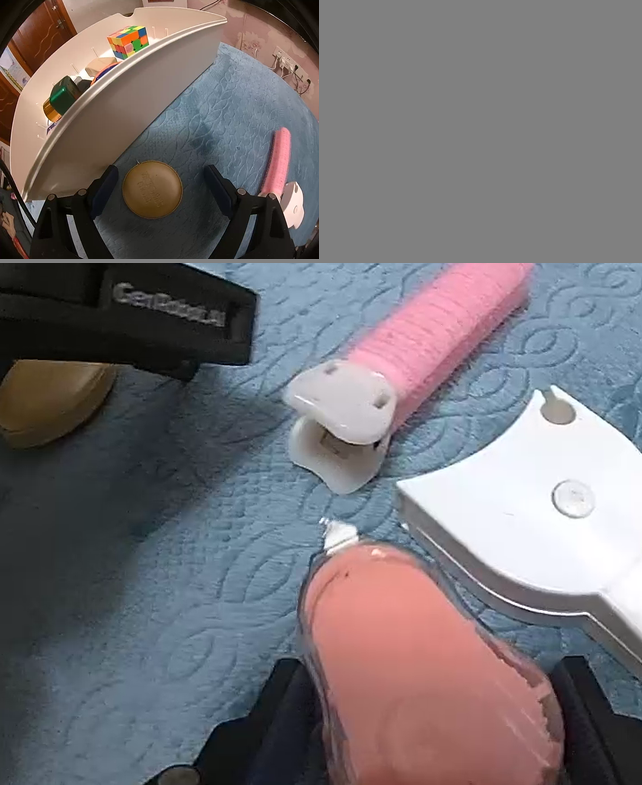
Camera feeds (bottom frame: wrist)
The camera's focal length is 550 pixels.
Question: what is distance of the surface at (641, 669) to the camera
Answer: 10.8 centimetres

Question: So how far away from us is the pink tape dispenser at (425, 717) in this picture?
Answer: 9.6 centimetres

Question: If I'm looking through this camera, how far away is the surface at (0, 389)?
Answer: 18.7 centimetres

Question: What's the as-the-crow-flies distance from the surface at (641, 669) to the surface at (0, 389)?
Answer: 23.2 centimetres

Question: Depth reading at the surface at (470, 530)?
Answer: 12.1 centimetres

